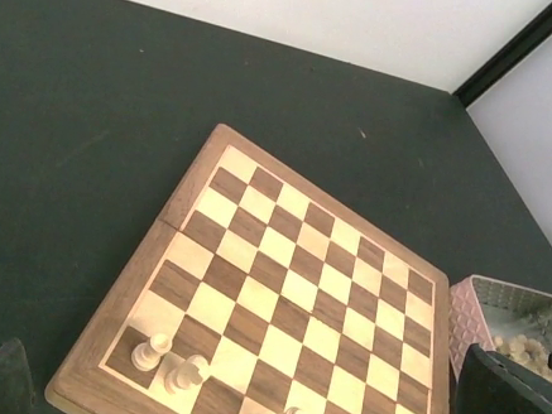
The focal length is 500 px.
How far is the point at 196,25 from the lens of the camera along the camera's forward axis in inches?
23.09

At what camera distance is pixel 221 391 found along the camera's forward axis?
1.042 ft

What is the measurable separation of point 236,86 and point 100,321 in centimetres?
33.7

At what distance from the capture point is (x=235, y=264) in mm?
382

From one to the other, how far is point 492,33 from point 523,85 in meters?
0.11

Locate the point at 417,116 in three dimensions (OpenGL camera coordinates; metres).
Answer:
(0.210, 0.135, -0.756)

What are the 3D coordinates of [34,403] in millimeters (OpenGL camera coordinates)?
(-140, -114, -277)

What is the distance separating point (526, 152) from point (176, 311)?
73.0cm

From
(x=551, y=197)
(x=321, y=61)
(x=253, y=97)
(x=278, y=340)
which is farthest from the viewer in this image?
(x=551, y=197)

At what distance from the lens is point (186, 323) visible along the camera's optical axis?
33.1cm

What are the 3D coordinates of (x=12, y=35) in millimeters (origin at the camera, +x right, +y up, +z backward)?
(-235, 152, -424)

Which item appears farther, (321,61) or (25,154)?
(321,61)

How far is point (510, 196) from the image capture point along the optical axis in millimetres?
767

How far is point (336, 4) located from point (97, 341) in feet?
1.85

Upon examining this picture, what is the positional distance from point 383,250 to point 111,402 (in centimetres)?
30.1

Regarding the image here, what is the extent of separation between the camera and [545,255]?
71.7 cm

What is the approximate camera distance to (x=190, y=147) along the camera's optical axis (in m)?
0.46

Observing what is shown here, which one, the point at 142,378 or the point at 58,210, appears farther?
the point at 58,210

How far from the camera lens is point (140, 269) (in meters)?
0.33

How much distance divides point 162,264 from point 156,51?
27.3 centimetres

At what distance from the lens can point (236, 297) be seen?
0.36m

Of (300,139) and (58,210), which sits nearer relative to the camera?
(58,210)

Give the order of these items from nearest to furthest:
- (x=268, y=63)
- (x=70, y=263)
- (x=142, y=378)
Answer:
1. (x=142, y=378)
2. (x=70, y=263)
3. (x=268, y=63)
